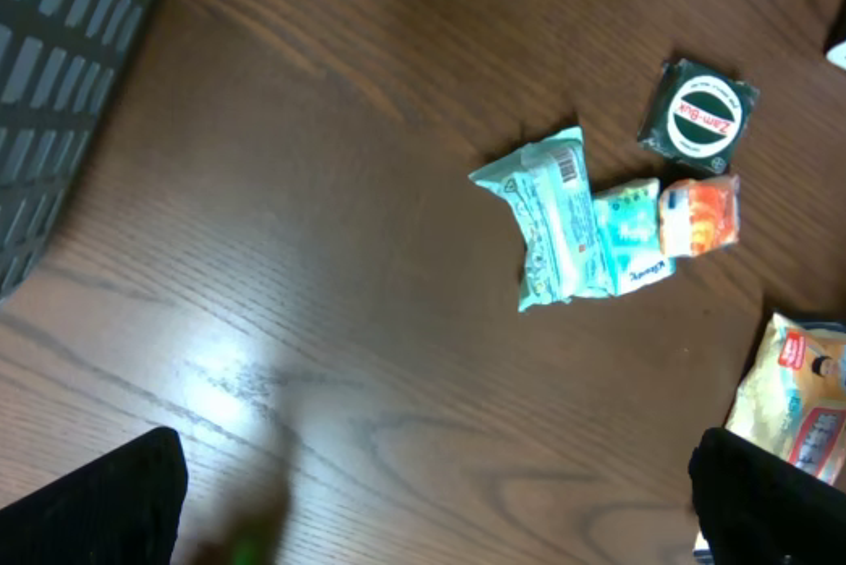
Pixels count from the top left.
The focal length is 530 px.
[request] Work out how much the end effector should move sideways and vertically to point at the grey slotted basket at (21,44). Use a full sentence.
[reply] Lining the jaws up with the grey slotted basket requires a translation of 6 inches to the left and 3 inches up.
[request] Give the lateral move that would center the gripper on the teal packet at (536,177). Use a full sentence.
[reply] I need to move sideways to line up with the teal packet at (536,177), and the move is 3 inches to the right.
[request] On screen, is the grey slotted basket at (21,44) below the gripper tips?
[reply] No.
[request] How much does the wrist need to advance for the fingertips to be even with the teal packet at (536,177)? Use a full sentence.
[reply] The gripper's remaining advance to be level with the teal packet at (536,177) is 11 inches.
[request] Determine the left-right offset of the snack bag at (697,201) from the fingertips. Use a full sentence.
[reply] The off-center distance of the snack bag at (697,201) from the gripper centerline is 7 inches to the right.
